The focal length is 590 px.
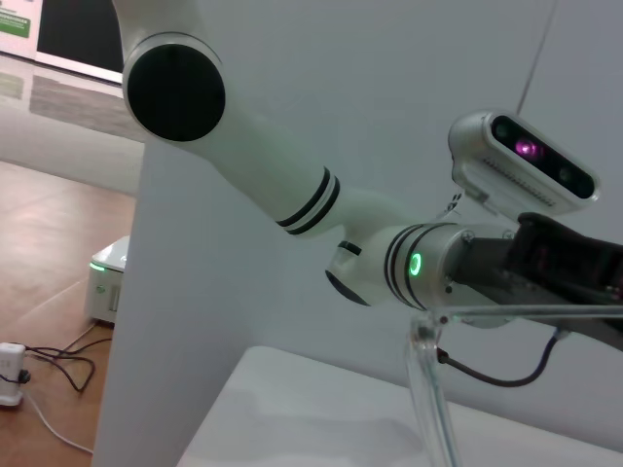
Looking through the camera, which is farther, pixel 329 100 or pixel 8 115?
pixel 8 115

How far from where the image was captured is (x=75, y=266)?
2.224 meters

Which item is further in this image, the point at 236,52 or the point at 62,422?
the point at 62,422

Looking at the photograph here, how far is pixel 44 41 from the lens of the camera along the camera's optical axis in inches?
143.37

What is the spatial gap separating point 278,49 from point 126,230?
87.50 inches

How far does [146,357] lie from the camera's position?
73.6cm

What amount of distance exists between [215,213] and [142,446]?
326 millimetres

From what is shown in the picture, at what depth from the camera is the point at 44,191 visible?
9.456 ft

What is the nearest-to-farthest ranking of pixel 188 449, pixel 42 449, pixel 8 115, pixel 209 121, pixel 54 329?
1. pixel 209 121
2. pixel 188 449
3. pixel 42 449
4. pixel 54 329
5. pixel 8 115

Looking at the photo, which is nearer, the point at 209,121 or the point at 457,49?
the point at 209,121

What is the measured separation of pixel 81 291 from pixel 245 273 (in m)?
1.547

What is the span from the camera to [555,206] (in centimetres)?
39.0

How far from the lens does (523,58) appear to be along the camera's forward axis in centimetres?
62.1

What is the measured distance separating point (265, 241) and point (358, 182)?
129 mm

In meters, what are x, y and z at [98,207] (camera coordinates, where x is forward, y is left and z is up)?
(2.871, 1.062, 0.137)

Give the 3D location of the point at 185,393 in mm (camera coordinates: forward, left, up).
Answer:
(742, 166, -198)

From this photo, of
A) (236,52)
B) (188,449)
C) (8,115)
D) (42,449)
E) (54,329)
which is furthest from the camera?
(8,115)

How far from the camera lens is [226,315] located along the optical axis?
0.713 metres

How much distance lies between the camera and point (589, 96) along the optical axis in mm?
626

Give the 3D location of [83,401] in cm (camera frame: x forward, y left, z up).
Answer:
(154.5, 61.0, -43.0)

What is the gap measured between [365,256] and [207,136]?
153 millimetres

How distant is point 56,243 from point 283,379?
1977 mm

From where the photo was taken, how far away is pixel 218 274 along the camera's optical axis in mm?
701
